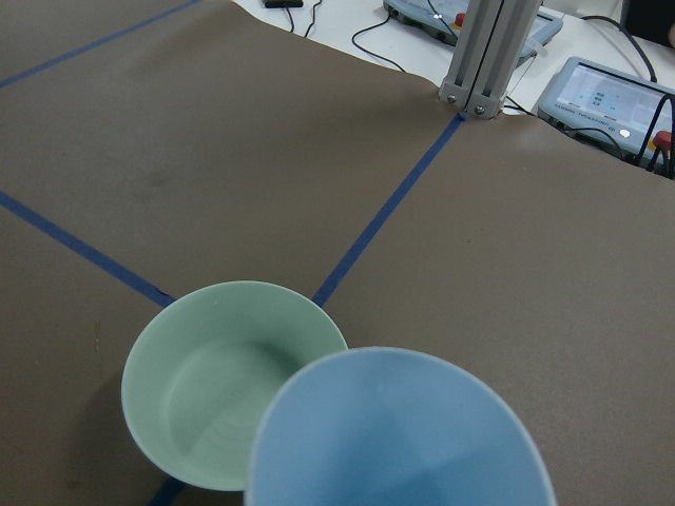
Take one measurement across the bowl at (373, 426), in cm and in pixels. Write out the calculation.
Actual span ~ 9.8 cm
Opposite edges: (261, 426), (523, 426)
Span in pixels = 523 - 261 = 262 px
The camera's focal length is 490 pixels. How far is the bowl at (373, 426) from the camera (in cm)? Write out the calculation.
Distance = focal length * actual span / span in pixels = 490 * 9.8 / 262 = 18.3 cm
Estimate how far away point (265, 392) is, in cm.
29.9
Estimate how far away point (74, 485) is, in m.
0.26
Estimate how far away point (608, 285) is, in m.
0.39
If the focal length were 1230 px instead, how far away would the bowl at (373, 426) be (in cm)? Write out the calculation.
Distance = focal length * actual span / span in pixels = 1230 * 9.8 / 262 = 46.0 cm
